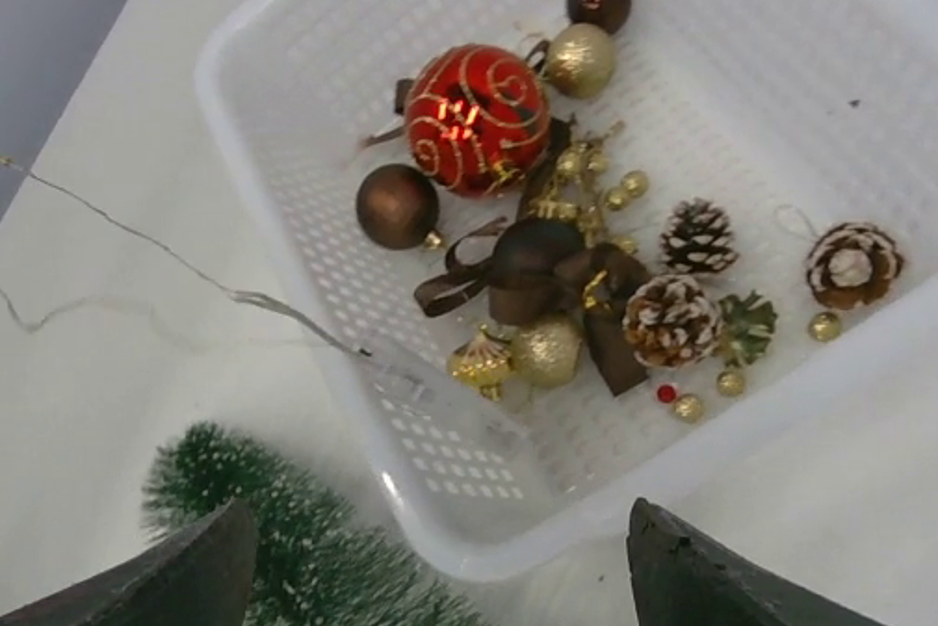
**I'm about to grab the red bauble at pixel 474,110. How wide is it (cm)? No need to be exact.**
7

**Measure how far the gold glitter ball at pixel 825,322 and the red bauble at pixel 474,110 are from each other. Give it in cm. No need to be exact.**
19

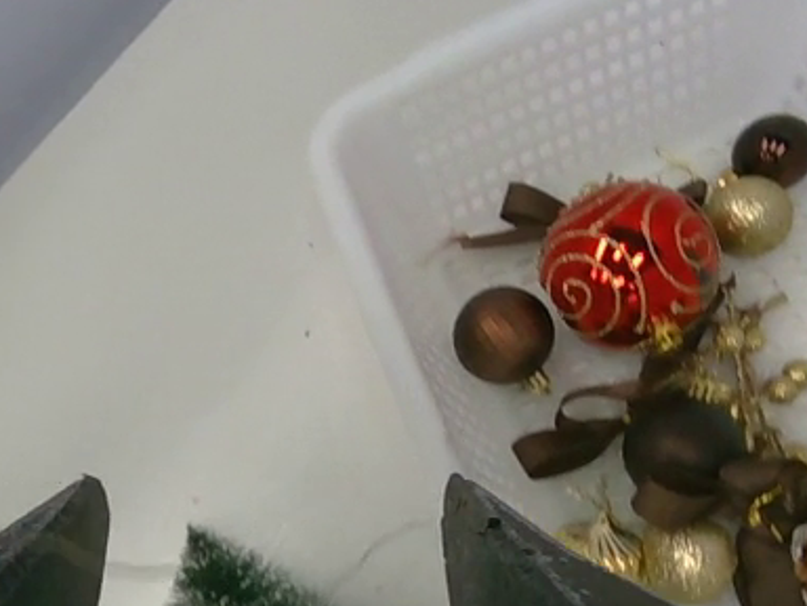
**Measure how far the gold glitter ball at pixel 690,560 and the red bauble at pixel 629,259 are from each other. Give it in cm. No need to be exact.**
12

